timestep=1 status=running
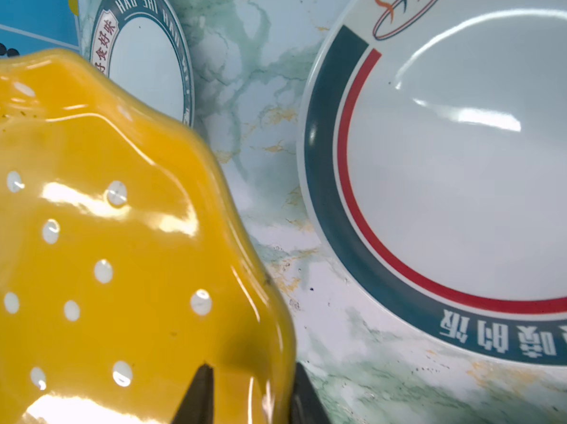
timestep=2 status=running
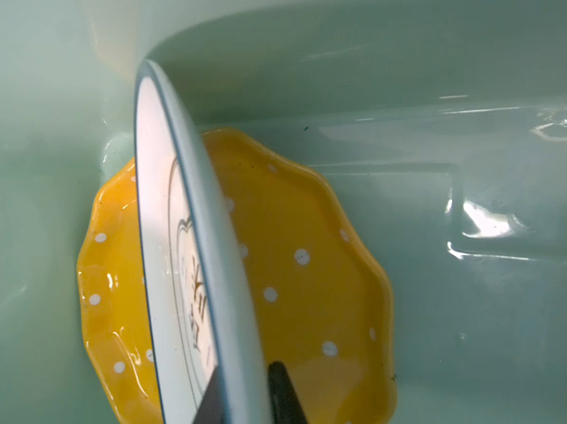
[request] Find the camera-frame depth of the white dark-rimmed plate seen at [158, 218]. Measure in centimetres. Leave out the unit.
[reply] 16
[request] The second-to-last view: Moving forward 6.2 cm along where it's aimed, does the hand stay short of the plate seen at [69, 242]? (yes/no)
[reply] No
